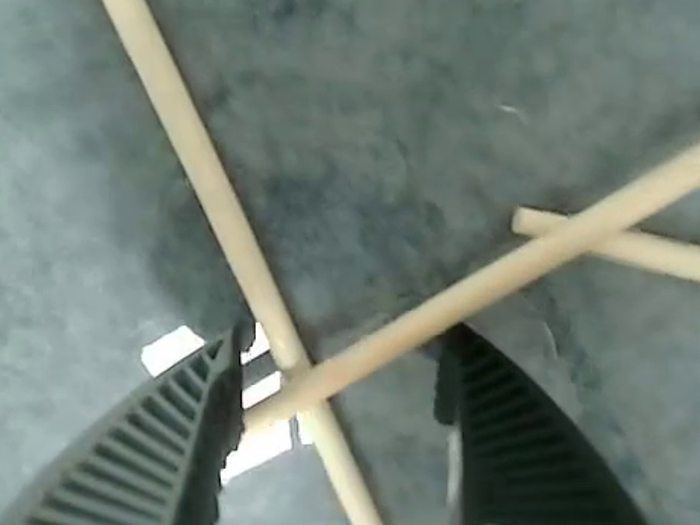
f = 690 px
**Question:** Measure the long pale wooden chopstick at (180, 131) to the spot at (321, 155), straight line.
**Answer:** approx. 2.4 centimeters

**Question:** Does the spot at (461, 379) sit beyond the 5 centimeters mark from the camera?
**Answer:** yes

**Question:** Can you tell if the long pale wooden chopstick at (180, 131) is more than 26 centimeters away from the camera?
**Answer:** no

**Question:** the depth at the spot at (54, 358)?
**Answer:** approx. 12.5 centimeters

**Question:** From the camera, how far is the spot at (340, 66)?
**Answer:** approx. 10.8 centimeters

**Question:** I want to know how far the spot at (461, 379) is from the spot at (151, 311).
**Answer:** approx. 5.6 centimeters

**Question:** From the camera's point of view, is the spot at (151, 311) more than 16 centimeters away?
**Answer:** no

